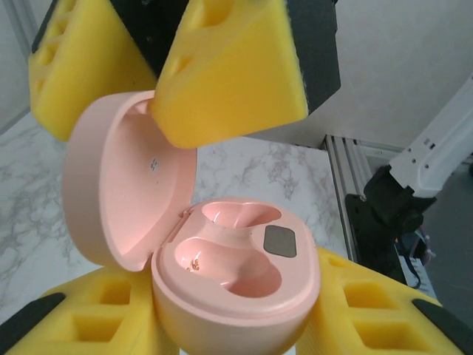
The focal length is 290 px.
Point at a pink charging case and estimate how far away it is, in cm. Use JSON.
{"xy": [232, 262], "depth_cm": 7.3}
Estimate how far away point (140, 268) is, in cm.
6.8
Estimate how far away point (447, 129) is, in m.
0.352
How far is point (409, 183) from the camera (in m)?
0.394
